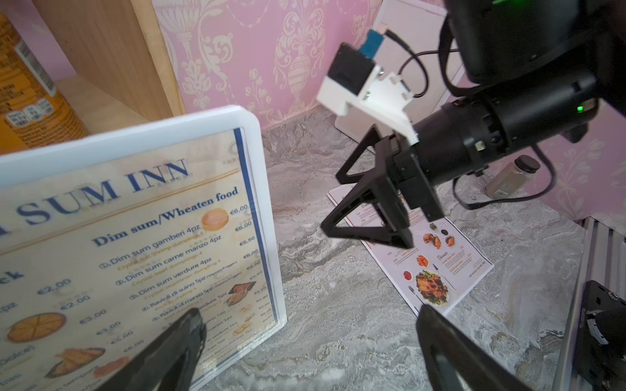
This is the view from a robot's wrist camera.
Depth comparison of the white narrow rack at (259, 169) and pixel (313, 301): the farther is pixel (313, 301).
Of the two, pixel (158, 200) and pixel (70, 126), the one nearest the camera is pixel (158, 200).
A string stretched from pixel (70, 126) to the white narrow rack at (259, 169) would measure 6.3 inches.
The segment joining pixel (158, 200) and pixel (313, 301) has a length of 11.6 inches.
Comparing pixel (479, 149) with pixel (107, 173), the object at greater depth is pixel (479, 149).
